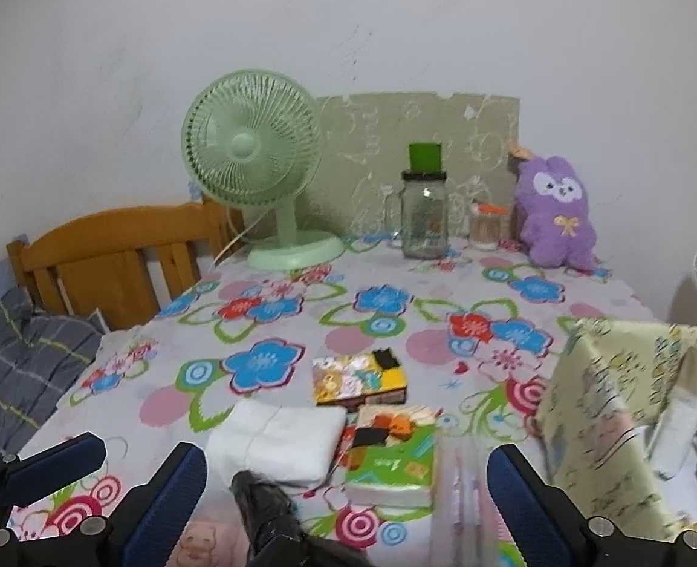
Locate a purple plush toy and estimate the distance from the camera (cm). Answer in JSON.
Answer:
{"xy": [555, 214], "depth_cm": 52.8}

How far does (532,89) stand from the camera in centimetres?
56.4

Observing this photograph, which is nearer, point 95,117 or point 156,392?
point 156,392

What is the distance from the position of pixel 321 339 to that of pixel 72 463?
290 mm

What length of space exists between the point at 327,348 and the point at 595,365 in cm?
26.3

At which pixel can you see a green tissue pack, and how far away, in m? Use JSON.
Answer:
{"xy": [398, 463], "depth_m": 0.203}

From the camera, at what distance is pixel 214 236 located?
75.6 cm

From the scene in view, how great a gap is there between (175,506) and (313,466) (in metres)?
0.14

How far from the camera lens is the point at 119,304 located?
35.04 inches

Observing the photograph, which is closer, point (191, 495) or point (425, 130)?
point (191, 495)

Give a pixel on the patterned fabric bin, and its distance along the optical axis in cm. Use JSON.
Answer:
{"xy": [591, 414], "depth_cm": 15.0}

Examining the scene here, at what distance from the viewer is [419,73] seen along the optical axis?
0.60 metres

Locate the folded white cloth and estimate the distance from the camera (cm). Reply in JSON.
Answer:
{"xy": [277, 442], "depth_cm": 22.5}

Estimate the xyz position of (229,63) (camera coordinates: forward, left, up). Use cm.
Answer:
(64.0, 23.6, 46.0)

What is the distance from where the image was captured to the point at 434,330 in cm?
38.9

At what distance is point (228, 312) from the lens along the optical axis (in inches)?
18.58

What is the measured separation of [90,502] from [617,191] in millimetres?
909

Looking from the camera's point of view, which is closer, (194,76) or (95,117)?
(194,76)

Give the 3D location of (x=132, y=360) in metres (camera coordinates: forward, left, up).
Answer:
(0.381, 0.256, -0.082)

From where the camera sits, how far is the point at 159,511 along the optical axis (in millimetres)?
69

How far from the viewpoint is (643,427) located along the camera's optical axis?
8.06 inches
